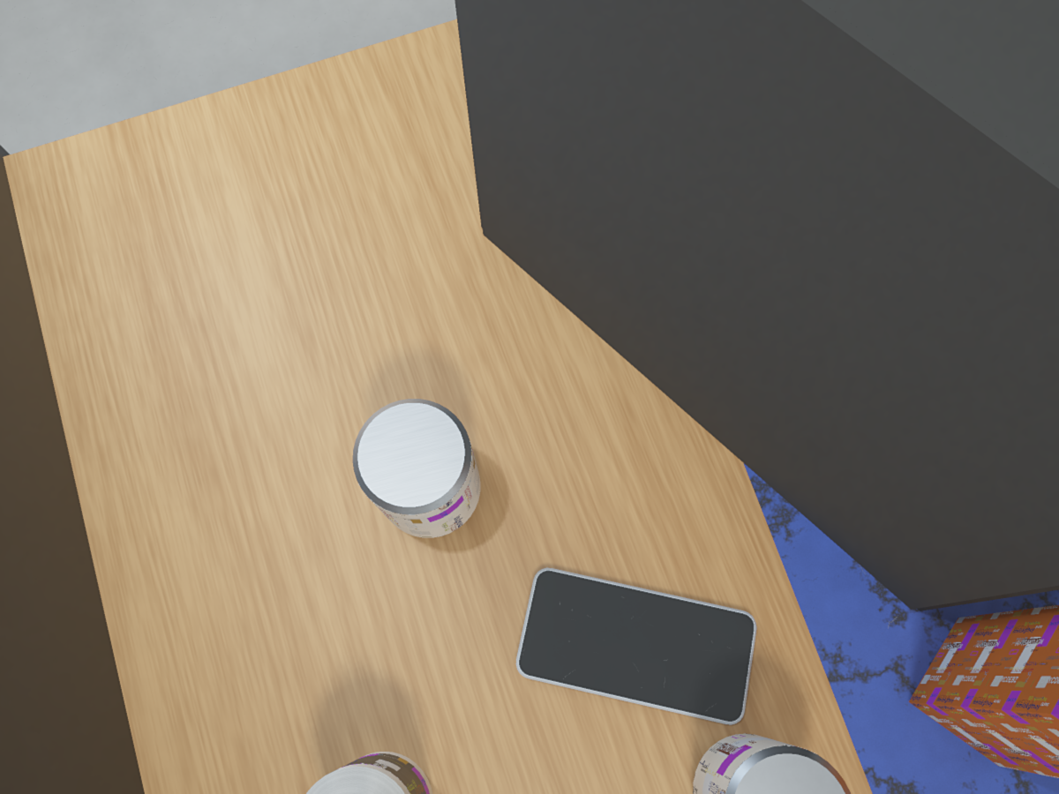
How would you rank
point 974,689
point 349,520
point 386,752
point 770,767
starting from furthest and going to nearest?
point 349,520 > point 386,752 > point 974,689 > point 770,767

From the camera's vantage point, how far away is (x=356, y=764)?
1.757 feet

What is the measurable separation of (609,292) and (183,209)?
36.1cm

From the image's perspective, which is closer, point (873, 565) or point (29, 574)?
point (29, 574)

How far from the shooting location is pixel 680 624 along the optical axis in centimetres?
63.5

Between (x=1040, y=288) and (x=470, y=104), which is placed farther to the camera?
(x=470, y=104)

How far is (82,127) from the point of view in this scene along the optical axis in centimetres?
179.4

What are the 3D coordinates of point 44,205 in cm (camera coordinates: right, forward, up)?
(-39.1, 73.9, 15.5)

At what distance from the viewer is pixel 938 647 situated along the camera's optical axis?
2.091 ft

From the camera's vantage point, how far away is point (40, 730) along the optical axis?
51.4 centimetres

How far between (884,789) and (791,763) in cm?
14.4

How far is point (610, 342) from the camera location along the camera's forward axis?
2.282 ft

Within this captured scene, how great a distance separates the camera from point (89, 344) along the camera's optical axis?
27.74 inches

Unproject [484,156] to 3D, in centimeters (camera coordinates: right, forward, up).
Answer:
(-3.0, 60.5, 15.9)

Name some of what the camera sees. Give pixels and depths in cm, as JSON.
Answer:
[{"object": "can", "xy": [417, 467], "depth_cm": 56.4}]

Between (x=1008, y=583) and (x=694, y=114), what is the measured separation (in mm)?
315

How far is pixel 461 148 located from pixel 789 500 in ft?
1.25

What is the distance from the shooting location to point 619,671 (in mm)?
626
